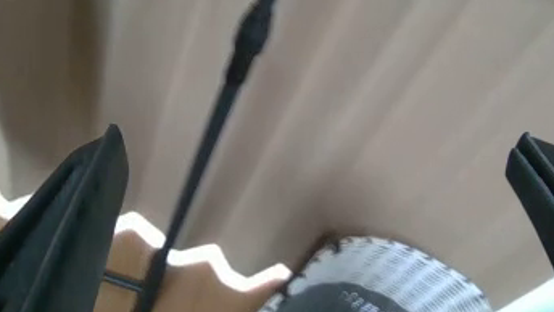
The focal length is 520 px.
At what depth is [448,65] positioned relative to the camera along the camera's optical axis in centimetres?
83.2

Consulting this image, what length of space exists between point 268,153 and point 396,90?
0.273m

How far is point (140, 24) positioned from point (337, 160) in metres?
0.435

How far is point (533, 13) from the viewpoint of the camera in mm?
754

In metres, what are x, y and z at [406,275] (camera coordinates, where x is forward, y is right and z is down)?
(0.918, 0.230, 0.212)

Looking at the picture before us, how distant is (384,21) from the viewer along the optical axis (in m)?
0.778

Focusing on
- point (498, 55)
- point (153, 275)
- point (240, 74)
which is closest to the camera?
point (240, 74)

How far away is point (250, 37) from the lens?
55.6 centimetres

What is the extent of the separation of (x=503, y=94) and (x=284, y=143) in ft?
1.269

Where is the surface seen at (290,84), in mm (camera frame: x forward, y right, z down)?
(874, 25, -117)

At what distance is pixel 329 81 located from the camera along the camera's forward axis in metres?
0.869

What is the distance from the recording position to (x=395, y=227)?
3.691 ft

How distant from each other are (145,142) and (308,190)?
339mm

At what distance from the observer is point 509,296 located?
3.877 ft

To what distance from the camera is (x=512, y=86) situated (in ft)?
2.804

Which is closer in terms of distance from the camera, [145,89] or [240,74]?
[240,74]

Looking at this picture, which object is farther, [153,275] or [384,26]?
[153,275]

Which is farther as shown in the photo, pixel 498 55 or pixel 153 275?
pixel 153 275

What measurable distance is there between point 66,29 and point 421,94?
571 millimetres

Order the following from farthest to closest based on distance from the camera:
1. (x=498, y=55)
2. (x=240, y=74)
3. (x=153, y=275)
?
(x=153, y=275) → (x=498, y=55) → (x=240, y=74)

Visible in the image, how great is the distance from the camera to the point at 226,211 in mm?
1137

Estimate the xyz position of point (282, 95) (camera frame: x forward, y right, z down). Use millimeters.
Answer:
(894, 12, -100)

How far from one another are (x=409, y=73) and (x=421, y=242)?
43.1 cm
